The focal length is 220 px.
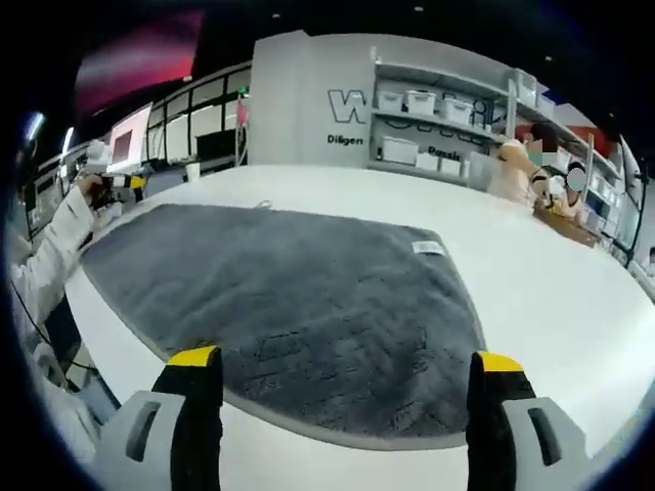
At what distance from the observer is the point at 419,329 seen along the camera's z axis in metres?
0.171

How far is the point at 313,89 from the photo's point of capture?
2220mm

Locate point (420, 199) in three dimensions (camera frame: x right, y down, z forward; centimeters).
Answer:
(23.1, -15.8, 58.4)

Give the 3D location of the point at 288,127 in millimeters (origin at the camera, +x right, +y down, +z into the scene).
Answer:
(-700, -1714, 2500)

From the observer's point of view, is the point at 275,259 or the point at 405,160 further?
the point at 405,160

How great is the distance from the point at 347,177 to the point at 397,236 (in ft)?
1.836

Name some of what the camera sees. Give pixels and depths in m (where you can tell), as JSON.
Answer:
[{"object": "small white label", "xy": [429, 248], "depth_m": 0.302}, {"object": "white table", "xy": [532, 296]}, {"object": "person", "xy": [517, 164]}, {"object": "grey towel", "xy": [288, 296], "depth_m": 0.202}]

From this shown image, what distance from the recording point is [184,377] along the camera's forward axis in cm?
6.5

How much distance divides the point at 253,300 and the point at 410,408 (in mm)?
163

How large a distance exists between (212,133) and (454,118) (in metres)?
3.718

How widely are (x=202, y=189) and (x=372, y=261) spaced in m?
0.677

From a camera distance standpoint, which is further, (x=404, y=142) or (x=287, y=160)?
(x=287, y=160)

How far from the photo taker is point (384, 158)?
7.225ft

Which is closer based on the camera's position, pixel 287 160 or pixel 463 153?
pixel 463 153

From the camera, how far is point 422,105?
1.622 meters

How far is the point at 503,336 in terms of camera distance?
0.517ft

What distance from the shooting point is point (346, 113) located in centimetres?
234.5

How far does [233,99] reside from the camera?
113.03 inches
